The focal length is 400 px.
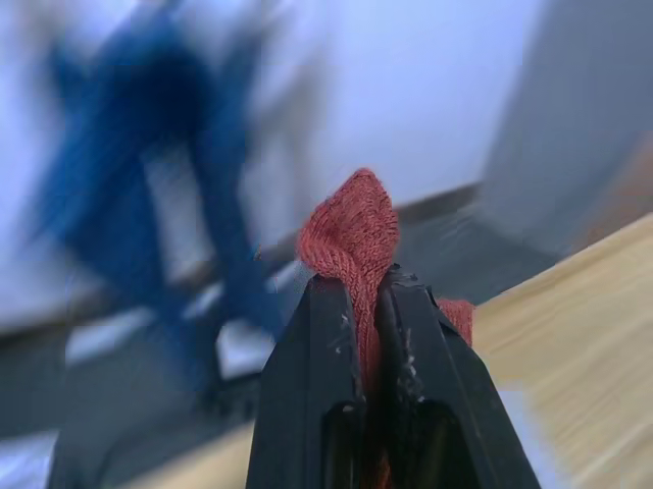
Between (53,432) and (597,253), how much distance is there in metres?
0.362

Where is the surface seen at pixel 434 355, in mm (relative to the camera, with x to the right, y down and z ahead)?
(18, 18, 63)

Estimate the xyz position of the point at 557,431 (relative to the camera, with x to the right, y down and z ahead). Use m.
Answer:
(0.120, 0.097, 0.201)

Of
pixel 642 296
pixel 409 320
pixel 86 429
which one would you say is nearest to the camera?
pixel 409 320

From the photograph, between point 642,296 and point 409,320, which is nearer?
point 409,320

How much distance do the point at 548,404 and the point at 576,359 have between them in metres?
0.038

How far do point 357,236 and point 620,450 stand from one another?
0.208 metres

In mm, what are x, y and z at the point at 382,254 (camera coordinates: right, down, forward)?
(13, 2, 85)

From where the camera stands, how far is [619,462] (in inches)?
7.62

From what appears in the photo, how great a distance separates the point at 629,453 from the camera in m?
0.196

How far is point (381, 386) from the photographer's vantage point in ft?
0.223

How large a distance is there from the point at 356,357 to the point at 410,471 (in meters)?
0.020

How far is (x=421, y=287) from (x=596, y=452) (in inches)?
7.59

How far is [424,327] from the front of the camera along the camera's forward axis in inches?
2.64

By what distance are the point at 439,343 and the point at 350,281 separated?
0.020 m

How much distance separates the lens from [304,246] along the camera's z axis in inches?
3.30

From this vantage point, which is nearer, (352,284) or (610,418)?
(352,284)

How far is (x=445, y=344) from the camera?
0.065 meters

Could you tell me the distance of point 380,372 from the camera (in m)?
0.069

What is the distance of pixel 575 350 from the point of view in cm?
23.2

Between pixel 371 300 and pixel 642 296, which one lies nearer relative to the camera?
pixel 371 300

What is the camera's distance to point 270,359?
6.4cm

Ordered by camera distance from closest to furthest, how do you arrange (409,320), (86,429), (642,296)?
1. (409,320)
2. (86,429)
3. (642,296)
